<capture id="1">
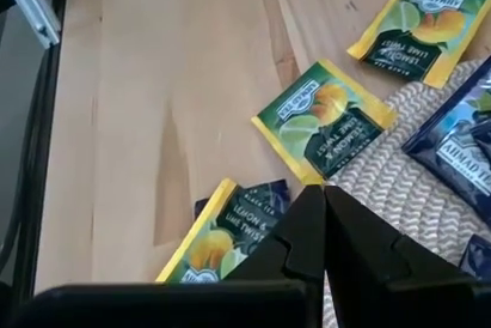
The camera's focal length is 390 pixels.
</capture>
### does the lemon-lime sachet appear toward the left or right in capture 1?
right

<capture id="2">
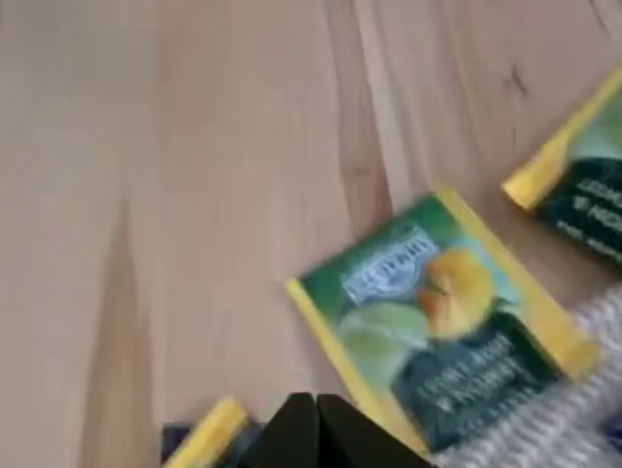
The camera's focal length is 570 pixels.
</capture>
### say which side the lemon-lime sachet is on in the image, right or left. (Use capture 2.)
right

